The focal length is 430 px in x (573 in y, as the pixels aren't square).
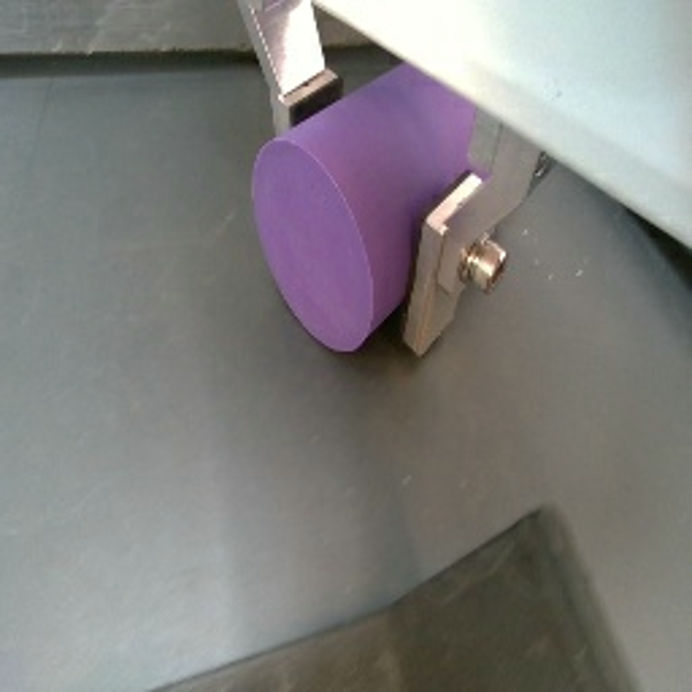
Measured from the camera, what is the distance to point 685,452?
0.132m

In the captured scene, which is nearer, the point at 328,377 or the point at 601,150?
the point at 601,150

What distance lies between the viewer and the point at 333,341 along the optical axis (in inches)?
5.23

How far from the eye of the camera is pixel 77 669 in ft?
0.302

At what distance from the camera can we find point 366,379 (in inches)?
5.29

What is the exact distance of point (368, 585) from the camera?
0.346 ft

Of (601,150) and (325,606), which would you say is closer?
(601,150)

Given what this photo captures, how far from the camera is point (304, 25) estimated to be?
0.430 feet

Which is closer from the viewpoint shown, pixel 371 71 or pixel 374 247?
pixel 374 247

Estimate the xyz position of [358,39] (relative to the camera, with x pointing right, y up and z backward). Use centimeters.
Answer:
(1.1, 12.4, -22.4)

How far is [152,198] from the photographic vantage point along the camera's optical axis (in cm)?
16.6

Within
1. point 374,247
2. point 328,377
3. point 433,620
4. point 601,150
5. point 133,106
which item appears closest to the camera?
point 601,150

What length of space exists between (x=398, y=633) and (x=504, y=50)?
88mm

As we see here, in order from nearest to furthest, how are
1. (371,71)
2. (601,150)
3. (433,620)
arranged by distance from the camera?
1. (601,150)
2. (433,620)
3. (371,71)

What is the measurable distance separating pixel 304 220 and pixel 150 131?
0.354 feet

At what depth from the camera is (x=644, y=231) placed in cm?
18.4

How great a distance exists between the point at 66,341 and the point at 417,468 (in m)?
0.112

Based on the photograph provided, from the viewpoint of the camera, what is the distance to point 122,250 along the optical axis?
0.152 metres

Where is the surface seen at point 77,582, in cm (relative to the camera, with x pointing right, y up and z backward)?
(-6.2, -4.2, -10.0)

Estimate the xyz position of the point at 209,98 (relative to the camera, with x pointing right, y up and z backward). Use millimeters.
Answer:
(-62, 91, -203)

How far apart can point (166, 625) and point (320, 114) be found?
0.108 m

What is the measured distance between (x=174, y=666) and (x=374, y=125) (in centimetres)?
11.4
